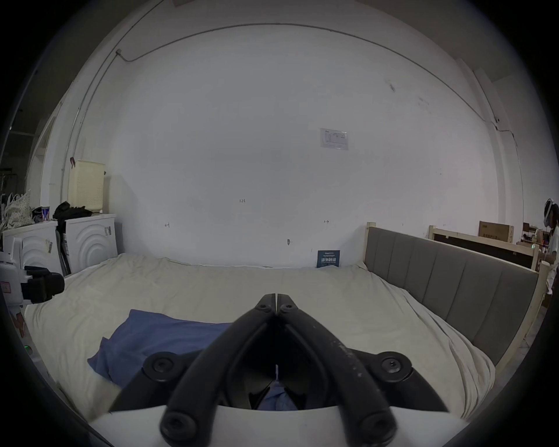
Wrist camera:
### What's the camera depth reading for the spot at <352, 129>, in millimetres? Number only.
1100

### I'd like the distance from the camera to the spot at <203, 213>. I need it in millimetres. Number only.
1133

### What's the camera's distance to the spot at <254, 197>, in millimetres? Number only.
1134

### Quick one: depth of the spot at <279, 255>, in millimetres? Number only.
1175

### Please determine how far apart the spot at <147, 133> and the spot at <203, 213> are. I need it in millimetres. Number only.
1004

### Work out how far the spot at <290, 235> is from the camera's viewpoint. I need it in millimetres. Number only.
1165

